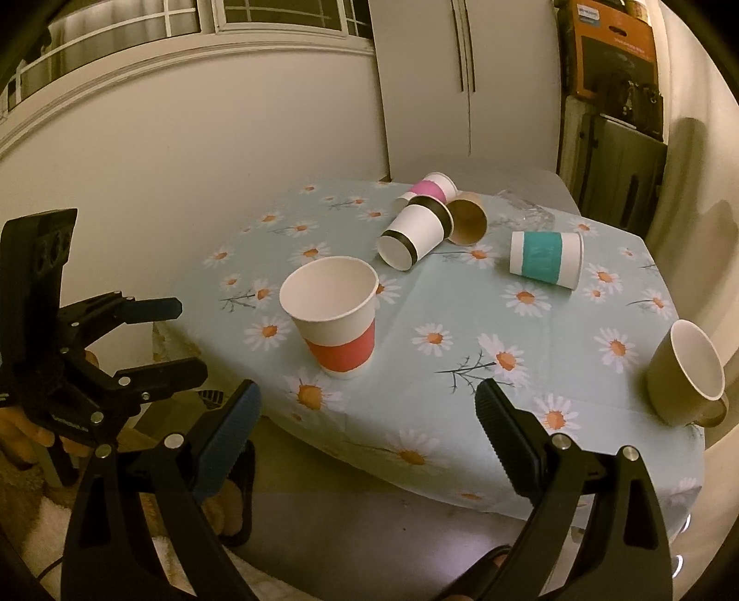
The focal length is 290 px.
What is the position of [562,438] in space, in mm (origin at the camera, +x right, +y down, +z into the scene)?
(61, 41, 65)

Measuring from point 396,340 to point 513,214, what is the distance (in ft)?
0.794

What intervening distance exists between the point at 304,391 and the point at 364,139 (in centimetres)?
146.2

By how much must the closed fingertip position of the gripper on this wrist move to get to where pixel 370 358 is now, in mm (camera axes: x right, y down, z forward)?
(3, 9, 125)

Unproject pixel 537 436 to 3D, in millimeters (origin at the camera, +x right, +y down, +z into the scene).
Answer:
(54, 40, 71)

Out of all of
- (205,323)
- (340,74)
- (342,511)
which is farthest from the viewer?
(340,74)

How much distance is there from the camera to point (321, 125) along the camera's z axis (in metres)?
1.011

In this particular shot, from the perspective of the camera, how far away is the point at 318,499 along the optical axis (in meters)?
0.502

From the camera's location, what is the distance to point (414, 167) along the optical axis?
2.580 feet

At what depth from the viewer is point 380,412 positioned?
222 millimetres

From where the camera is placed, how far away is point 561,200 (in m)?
0.562

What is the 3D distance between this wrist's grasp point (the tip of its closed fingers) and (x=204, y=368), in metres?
0.090

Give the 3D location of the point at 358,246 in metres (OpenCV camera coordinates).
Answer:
(-0.012, -0.089, 0.409)

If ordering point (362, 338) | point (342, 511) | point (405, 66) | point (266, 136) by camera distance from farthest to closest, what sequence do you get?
point (405, 66) → point (266, 136) → point (342, 511) → point (362, 338)

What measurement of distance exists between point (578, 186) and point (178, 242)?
1.477 metres

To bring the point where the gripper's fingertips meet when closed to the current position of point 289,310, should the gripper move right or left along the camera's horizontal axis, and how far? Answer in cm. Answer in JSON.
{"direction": "left", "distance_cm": 5.5}

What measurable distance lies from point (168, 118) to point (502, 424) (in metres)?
0.856

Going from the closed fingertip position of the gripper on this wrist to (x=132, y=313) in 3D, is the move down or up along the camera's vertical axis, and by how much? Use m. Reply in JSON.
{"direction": "up", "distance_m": 0.032}

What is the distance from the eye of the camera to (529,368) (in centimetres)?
22.7

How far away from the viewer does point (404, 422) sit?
212mm

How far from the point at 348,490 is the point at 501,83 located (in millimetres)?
1717

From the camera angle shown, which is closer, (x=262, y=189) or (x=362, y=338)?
(x=362, y=338)

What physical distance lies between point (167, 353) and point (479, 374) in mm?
473

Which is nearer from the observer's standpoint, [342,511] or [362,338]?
[362,338]

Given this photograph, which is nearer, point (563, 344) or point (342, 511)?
point (563, 344)

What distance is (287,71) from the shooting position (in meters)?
0.742

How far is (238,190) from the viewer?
2.533ft
